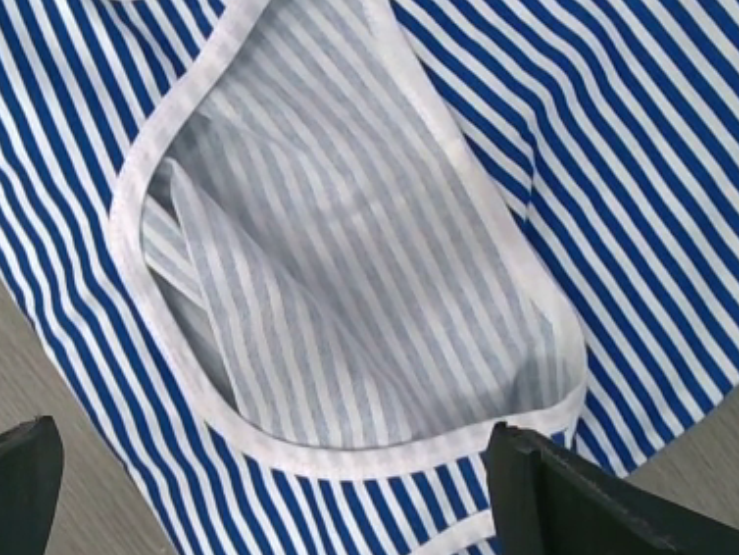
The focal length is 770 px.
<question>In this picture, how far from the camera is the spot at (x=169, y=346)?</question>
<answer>~31.9 cm.</answer>
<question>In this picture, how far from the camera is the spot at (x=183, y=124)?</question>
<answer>~29.8 cm.</answer>
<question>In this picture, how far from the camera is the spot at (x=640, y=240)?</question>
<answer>~32.6 cm.</answer>
